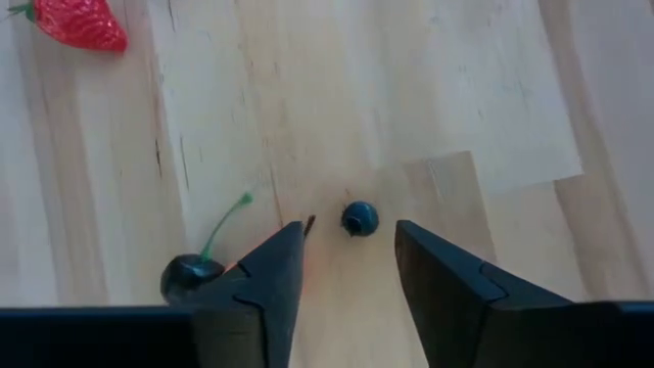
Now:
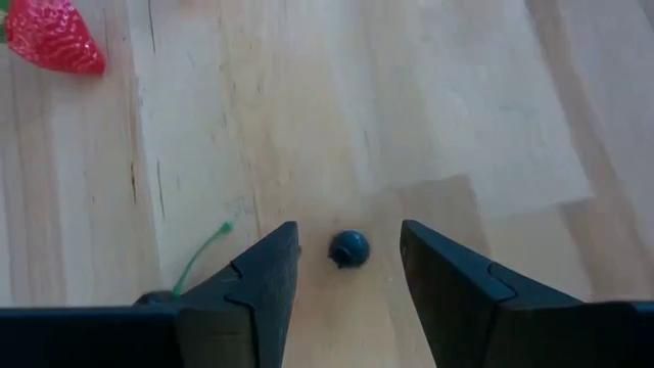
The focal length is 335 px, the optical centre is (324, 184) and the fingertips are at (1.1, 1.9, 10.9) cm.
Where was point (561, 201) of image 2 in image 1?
[554, 178]
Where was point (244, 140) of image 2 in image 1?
[262, 118]
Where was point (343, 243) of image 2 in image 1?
[354, 213]
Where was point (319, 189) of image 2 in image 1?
[331, 164]
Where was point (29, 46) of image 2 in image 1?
[56, 25]
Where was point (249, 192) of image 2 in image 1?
[267, 167]
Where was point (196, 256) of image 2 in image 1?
[219, 226]
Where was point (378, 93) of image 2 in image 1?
[388, 75]
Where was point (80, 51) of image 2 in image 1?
[103, 29]
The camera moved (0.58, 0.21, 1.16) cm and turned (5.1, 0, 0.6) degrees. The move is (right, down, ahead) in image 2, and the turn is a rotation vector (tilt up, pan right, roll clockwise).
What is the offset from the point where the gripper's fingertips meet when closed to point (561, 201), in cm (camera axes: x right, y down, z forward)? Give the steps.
Match in image 1: (554, 178)
Lens distortion: small
Without the rotation = (554, 178) rotated by (-5.1, 0, -0.6) degrees = (555, 205)
Disparity in x = 555 - 561 = -6 px, too small to triangulate
Depth by eye ≈ 12.7 cm
Right of the camera = (x - centre x) × depth / focal length = (561 - 324) × 12.7 / 335 = 9.0 cm
Down from the camera = (y - centre y) × depth / focal length = (201 - 184) × 12.7 / 335 = 0.6 cm
From the fingertips = (right, down, depth) - fingertips = (9.0, 0.6, 12.7) - (1.1, 1.9, 10.9) = (7.9, -1.3, 1.8) cm
Would the fingertips close on that exact spot? no
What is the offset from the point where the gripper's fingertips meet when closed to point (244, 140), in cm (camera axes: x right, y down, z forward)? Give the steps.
Match in image 1: (262, 118)
Lens distortion: small
Without the rotation = (262, 118) rotated by (-5.1, 0, -0.6) degrees = (262, 149)
Disparity in x = 262 - 244 = 18 px
Pixels from centre = 262 - 324 = -62 px
Depth = (focal length × move right - pixels from centre × move ahead) / disparity = (335 × 0.58 - (-62) × 1.16) / 18 = (194.3 - (-71.92)) / 18 = 266.22 / 18 = 14.8 cm
Right of the camera = (x - centre x) × depth / focal length = (244 - 324) × 14.8 / 335 = -3.5 cm
Down from the camera = (y - centre y) × depth / focal length = (140 - 184) × 14.8 / 335 = -1.9 cm
From the fingertips = (right, down, depth) - fingertips = (-3.5, -1.9, 14.8) - (1.1, 1.9, 10.9) = (-4.6, -3.8, 3.9) cm
Would the fingertips close on that exact spot? no
